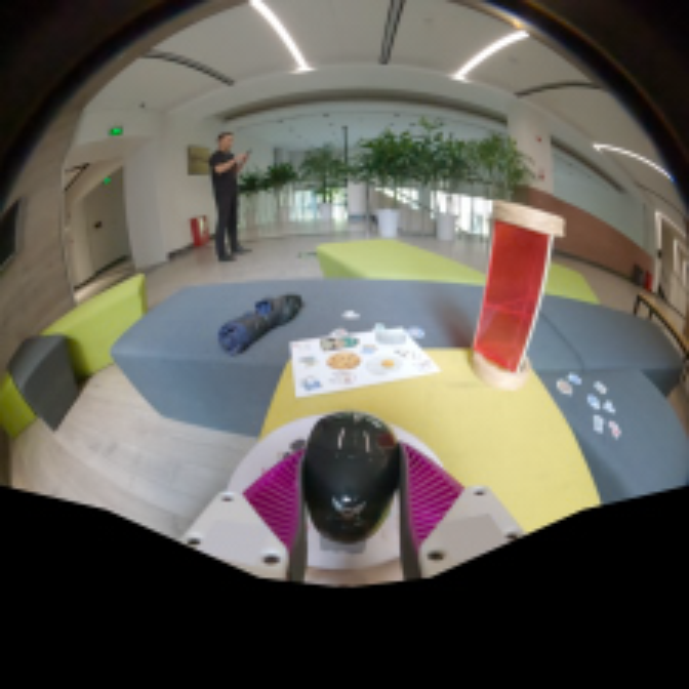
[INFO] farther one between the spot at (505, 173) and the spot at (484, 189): spot at (484, 189)
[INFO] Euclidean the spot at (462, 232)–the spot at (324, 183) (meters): 3.13
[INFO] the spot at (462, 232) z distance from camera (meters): 4.45
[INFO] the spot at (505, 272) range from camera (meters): 0.30
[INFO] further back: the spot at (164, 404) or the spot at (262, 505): spot at (164, 404)
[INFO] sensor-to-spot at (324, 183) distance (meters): 5.18
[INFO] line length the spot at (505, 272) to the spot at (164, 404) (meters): 1.00
